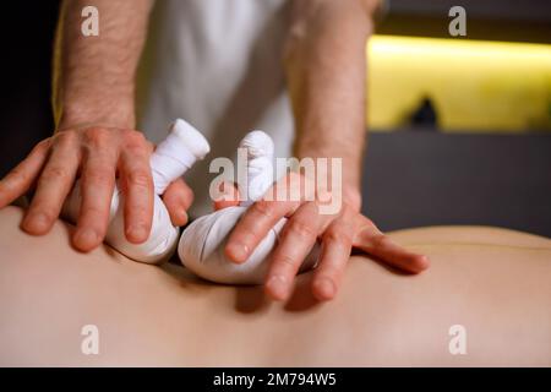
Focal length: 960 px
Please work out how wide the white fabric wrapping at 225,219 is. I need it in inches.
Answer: Close to 4.2 inches.
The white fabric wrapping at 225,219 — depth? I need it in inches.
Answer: Maybe 33.7 inches.
